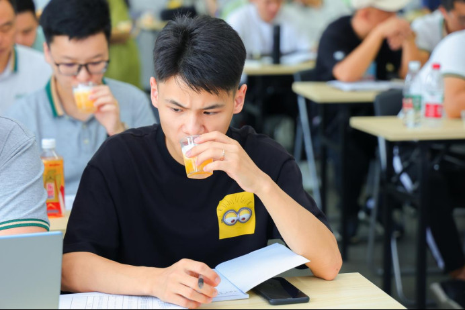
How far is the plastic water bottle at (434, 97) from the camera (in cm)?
280.3
